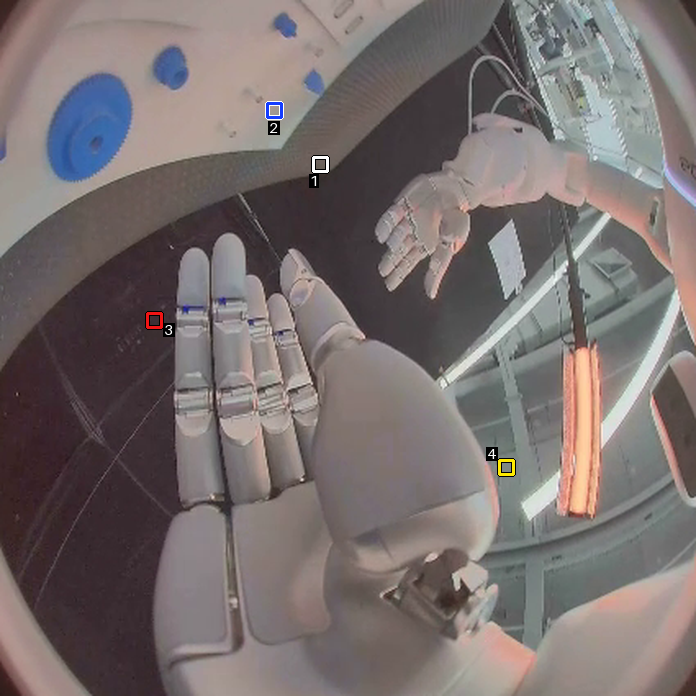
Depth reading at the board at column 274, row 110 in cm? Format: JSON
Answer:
{"estimate_cm": 21.0}
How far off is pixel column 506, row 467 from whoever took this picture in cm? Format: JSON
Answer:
{"estimate_cm": 217.1}
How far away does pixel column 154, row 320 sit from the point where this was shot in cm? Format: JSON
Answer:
{"estimate_cm": 55.5}
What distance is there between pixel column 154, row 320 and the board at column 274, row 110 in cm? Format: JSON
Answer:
{"estimate_cm": 66.2}
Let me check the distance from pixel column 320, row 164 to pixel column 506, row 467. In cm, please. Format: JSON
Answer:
{"estimate_cm": 306.9}
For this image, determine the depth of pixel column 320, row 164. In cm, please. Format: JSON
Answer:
{"estimate_cm": 55.0}
